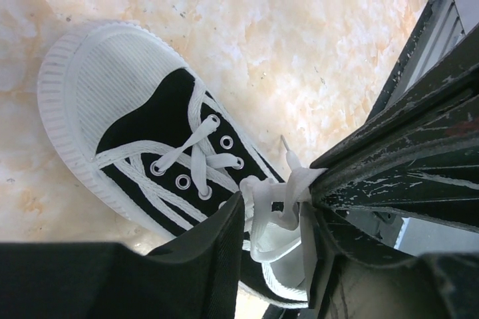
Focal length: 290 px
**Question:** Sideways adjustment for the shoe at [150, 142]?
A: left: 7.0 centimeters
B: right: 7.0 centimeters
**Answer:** A

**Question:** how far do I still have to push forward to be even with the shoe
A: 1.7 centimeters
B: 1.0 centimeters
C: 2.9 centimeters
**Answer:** C

